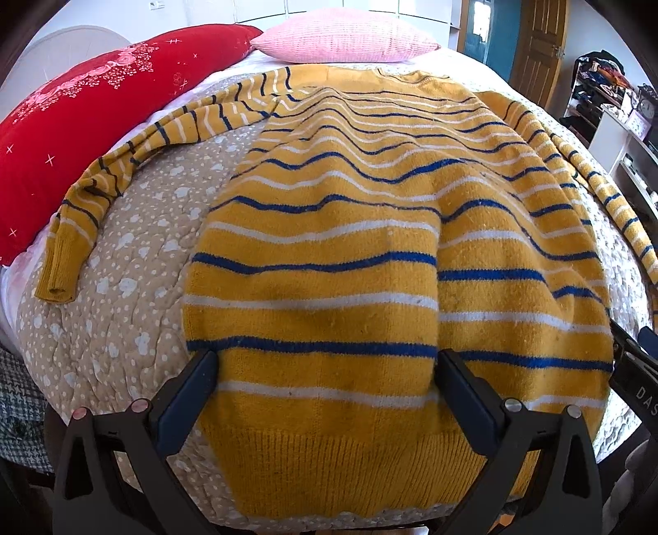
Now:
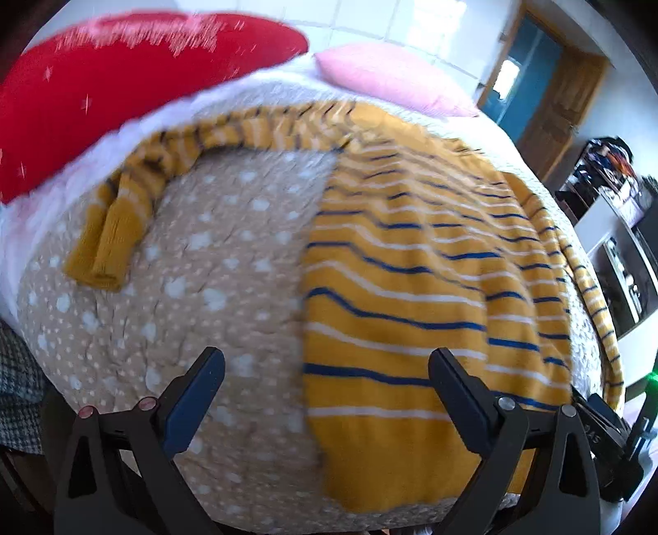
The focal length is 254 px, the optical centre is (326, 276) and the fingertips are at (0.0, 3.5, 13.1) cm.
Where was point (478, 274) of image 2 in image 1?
[433, 191]
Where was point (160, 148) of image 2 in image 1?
[97, 174]
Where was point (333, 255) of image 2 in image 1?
[219, 215]
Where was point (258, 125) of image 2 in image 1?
[180, 121]
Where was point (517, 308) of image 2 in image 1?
[492, 220]
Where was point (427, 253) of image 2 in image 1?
[341, 178]
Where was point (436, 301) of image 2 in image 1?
[349, 232]
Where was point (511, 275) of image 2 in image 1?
[481, 179]
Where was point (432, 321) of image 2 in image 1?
[344, 259]
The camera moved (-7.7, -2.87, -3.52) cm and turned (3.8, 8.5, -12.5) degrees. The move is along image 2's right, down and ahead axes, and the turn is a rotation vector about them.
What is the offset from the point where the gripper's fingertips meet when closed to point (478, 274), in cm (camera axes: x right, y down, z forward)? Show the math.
Same point in image 1: (433, 191)
Lens distortion: too large to triangulate
Depth ≈ 18.9 cm
Right of the camera ≈ 13.0 cm
Down from the camera ≈ -0.2 cm
Offset = (right, down, depth) - fingertips = (13.0, -0.2, 18.9) - (0.0, 3.5, 13.1) = (13.0, -3.7, 5.8) cm
Is that point where the fingertips would close? no
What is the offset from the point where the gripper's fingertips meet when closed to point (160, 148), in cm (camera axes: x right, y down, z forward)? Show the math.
Same point in image 1: (97, 174)
Lens distortion: too large to triangulate
Depth ≈ 17.1 cm
Right of the camera ≈ -15.0 cm
Down from the camera ≈ -11.5 cm
Offset = (right, down, depth) - fingertips = (-15.0, -11.5, 17.1) - (0.0, 3.5, 13.1) = (-15.0, -15.0, 4.0) cm
Is that point where the fingertips would close? no
